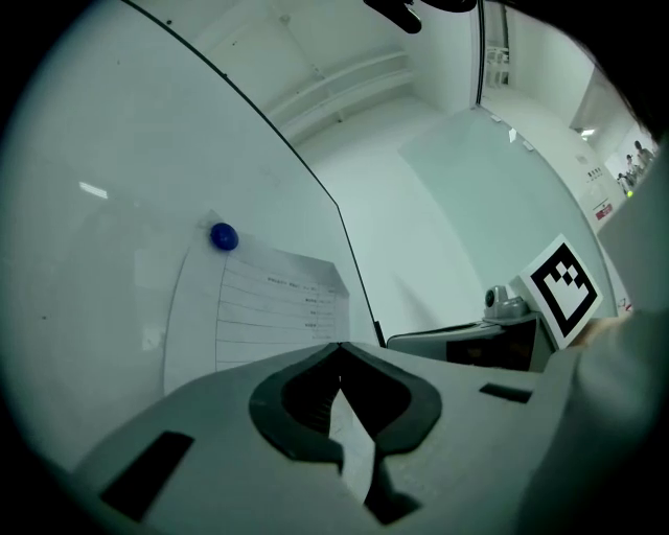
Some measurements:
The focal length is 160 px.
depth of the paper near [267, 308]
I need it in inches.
6.1 in

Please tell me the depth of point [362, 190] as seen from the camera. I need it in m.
1.250 m

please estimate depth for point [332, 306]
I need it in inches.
9.1 in

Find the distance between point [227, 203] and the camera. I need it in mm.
156 mm

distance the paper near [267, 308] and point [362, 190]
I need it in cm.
132.7 cm

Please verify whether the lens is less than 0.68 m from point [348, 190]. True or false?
false

